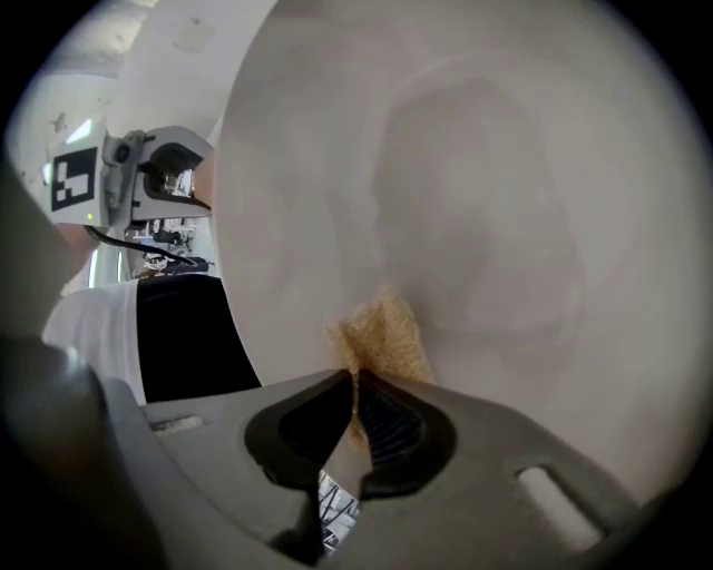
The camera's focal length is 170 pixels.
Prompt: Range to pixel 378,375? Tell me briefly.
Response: Somewhere near 9.7 cm.

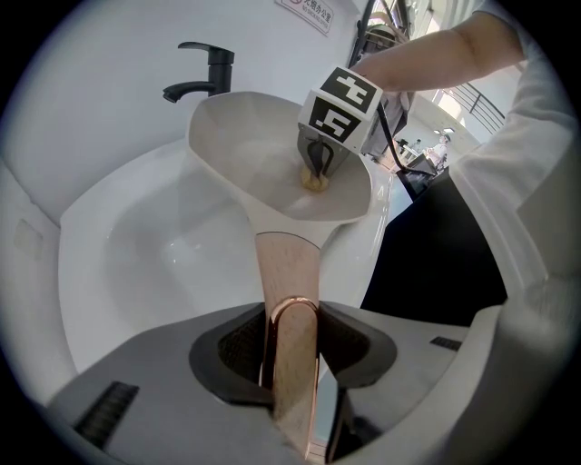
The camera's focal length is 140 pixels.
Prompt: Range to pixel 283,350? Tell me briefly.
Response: Somewhere near 6.7 cm.

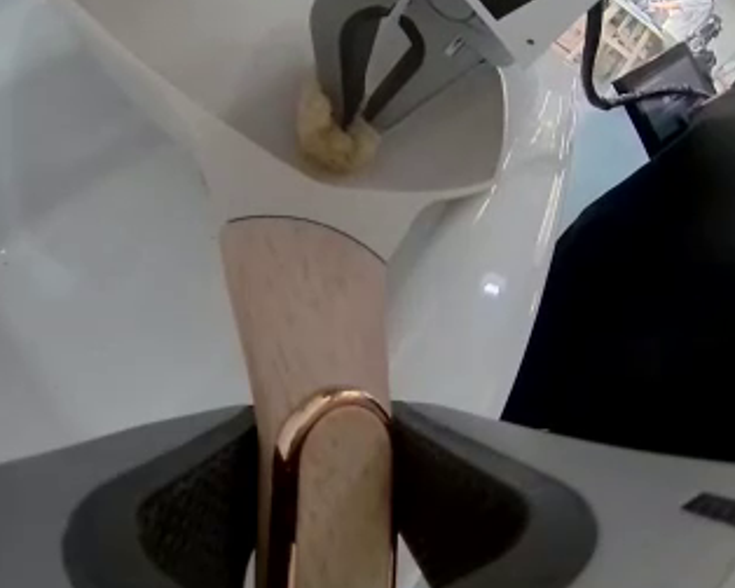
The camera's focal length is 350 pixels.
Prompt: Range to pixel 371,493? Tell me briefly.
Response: Somewhere near 8.6 cm.

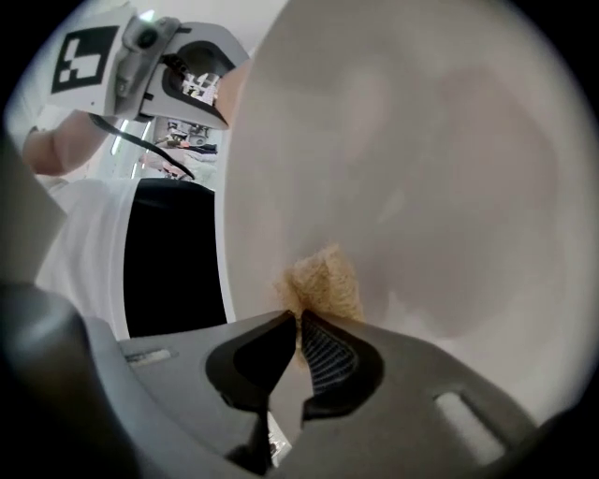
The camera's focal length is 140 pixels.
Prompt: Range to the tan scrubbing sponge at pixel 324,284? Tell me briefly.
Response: Somewhere near 11.3 cm.

